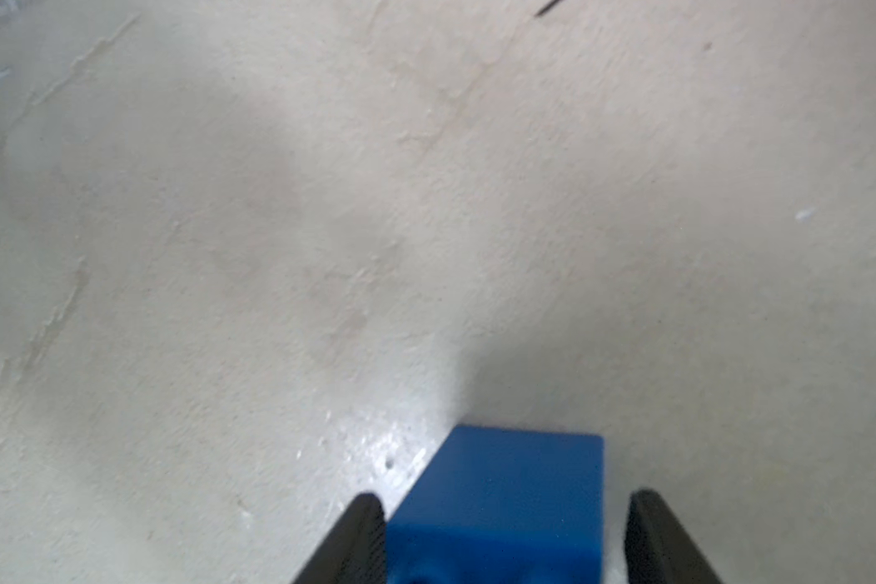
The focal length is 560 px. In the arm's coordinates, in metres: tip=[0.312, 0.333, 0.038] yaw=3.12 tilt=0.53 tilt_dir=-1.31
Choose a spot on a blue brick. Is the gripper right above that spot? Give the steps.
Blue brick: pixel (495, 556)
Spot straight below the gripper: (509, 533)
Gap right in the picture ≈ 0.001 m
Gap up in the picture ≈ 0.004 m
Picture right, in the arm's axes = (cos(yaw), sin(yaw)) = (cos(3.12), sin(3.12)) = (-1.000, 0.022)
Picture up, in the arm's axes = (-sin(yaw), cos(yaw)) = (-0.022, -1.000)
Move = gap right × picture right + gap up × picture up = 0.001 × (-1.000, 0.022) + 0.004 × (-0.022, -1.000) = (-0.001, -0.004) m
Target = tip + move = (0.312, 0.333) + (-0.001, -0.004) = (0.311, 0.329) m
Length of the move = √((-0.001)² + (-0.004)²) = 0.004 m
Lined up (within 0.02 m)? 0.004 < 0.02, so yes
